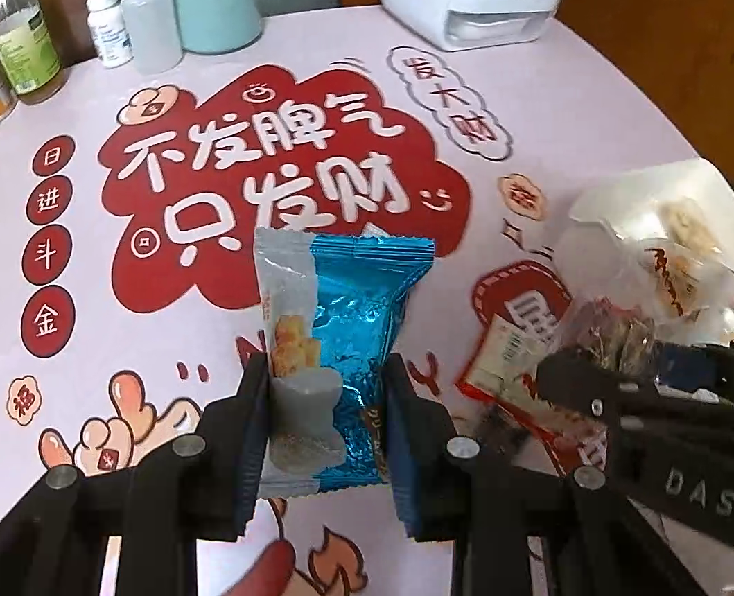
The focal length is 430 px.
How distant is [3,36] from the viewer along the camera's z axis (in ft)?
0.924

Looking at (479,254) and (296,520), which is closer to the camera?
(296,520)

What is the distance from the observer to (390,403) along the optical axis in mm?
106

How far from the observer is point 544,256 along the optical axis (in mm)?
362

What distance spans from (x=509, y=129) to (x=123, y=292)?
42.7cm

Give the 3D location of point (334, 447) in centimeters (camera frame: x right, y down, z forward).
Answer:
(-0.8, 4.1, 11.1)

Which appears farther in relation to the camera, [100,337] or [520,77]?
[520,77]

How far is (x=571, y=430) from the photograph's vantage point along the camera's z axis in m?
0.276

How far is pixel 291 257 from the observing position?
10.9 cm

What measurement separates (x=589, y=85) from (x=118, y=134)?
645 millimetres

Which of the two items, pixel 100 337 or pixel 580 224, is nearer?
pixel 100 337

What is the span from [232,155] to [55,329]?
0.740 feet

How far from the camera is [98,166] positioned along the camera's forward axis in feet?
1.141

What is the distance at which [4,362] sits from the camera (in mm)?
248

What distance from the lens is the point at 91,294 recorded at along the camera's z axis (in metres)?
0.289

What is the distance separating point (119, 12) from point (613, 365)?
574 mm

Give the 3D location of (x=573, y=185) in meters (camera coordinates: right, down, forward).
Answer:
(0.228, -0.116, 0.414)

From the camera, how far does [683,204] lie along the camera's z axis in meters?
0.383

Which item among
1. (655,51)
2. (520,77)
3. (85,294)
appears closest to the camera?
(85,294)

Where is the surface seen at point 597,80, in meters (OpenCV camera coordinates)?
(0.378, -0.330, 0.542)

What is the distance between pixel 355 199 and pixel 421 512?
31.8cm

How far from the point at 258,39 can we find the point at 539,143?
0.380 meters

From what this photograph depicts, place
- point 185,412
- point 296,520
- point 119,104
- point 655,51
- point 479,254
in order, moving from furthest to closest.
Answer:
point 655,51, point 119,104, point 479,254, point 185,412, point 296,520
